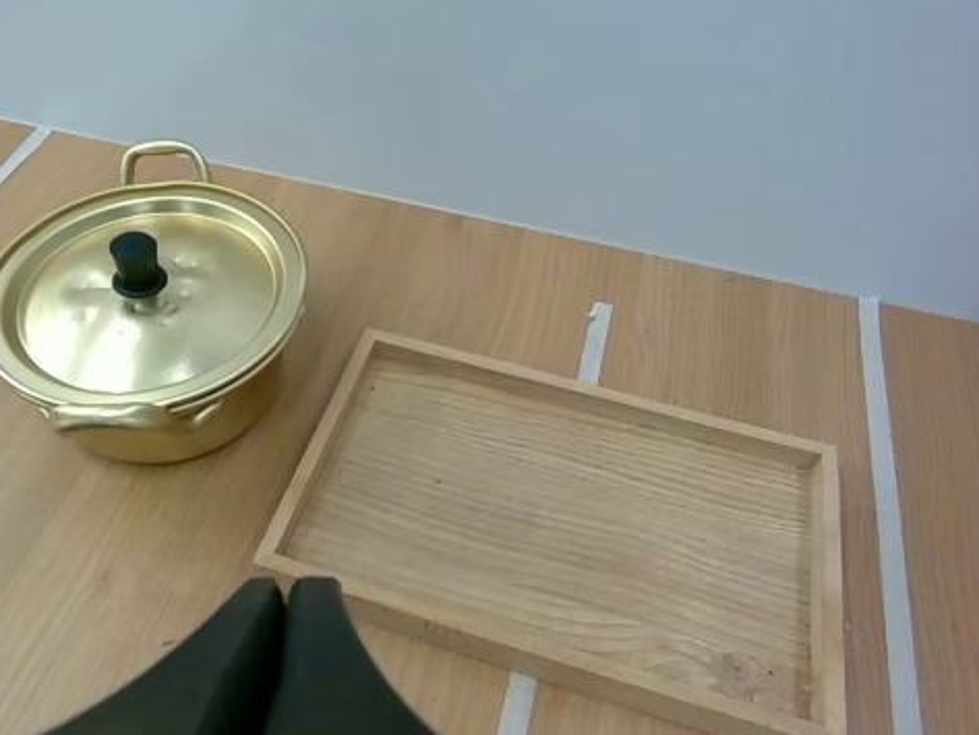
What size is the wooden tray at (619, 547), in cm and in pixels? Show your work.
True size: about 26.0 cm
Edges: (310, 441), (840, 612)
Apparent size = sqrt((840 - 310)^2 + (612 - 441)^2) = 557 px
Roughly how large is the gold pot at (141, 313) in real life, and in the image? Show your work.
True size: about 16.6 cm
Edges: (56, 212), (258, 414)
Apparent size = sqrt((258 - 56)^2 + (414 - 212)^2) = 286 px
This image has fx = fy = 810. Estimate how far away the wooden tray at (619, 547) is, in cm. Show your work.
Distance from the camera = focal length * true size / apparent size = 810 * 26.0 / 557 = 37.8 cm
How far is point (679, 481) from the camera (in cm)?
42.0
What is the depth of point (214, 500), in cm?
42.2
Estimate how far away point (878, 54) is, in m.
0.409
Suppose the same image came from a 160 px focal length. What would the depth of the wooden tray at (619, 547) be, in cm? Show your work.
Distance from the camera = focal length * true size / apparent size = 160 * 26.0 / 557 = 7.5 cm
